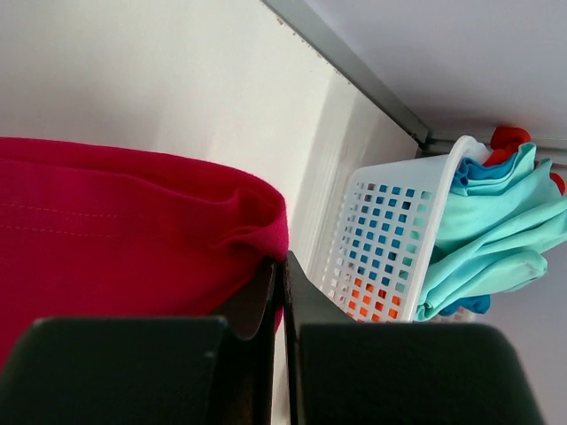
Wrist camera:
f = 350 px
Pixel x=269, y=114 appears at a camera distance of 25 cm.
Of the pair pixel x=204, y=27 and pixel x=526, y=297, the one farther out is pixel x=526, y=297.
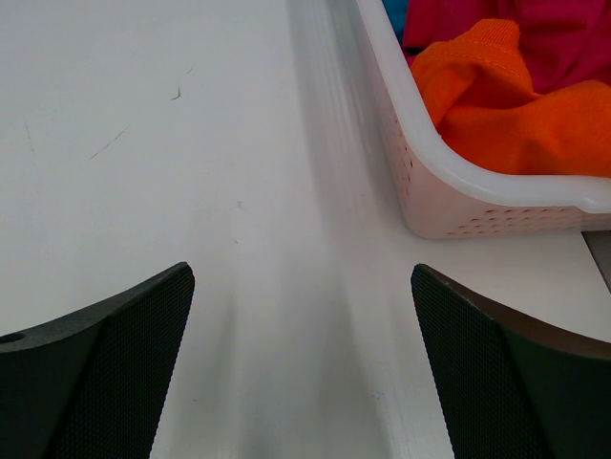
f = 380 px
Pixel x=108, y=425 appears at a camera distance of 9 cm.
Of the pair pixel x=432, y=250 and pixel x=572, y=115, the one farther out is pixel x=432, y=250.
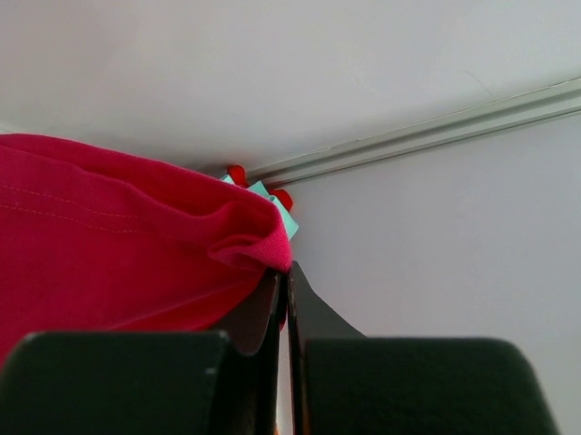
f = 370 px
Pixel x=269, y=333 appears at a camera distance of 8 cm.
Of the pair pixel x=517, y=51 and pixel x=477, y=399, the one farther out is pixel x=517, y=51.
